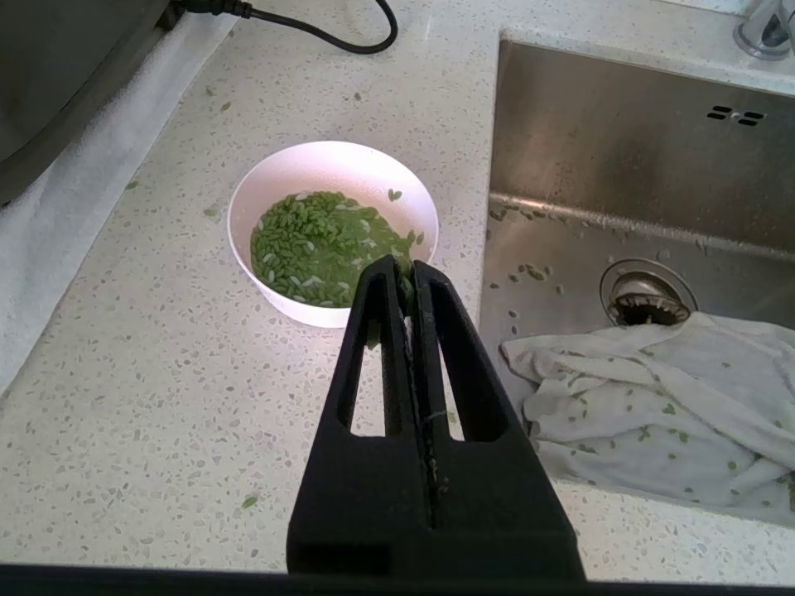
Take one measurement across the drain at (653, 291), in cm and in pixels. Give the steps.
Actual size ≈ 11.4 cm
Endpoints: (599, 292), (690, 291)
Apparent size = √((690 − 599)² + (292 − 291)²) = 91 px
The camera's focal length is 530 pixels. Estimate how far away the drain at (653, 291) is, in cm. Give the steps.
Distance from the camera = focal length × actual size / apparent size = 530 × 11.4 / 91 = 66.4 cm
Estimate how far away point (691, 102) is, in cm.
54.6
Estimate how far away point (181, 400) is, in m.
0.319
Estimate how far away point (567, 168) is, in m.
0.642
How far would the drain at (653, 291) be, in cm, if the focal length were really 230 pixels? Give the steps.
Distance from the camera = focal length × actual size / apparent size = 230 × 11.4 / 91 = 28.8 cm
